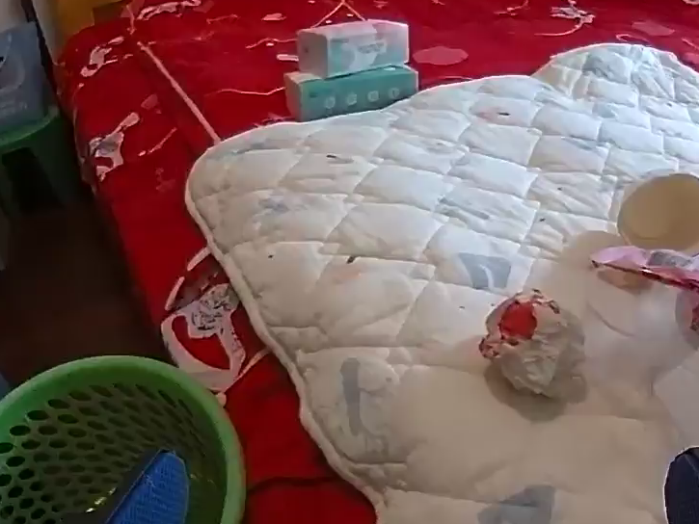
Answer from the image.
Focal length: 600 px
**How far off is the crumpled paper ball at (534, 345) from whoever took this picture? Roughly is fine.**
31 centimeters, roughly.

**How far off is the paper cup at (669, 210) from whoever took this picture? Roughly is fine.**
41 centimeters, roughly.

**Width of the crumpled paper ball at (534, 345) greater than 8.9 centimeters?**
No

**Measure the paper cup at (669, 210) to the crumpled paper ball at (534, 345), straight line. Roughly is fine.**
Around 18 centimeters, point to point.

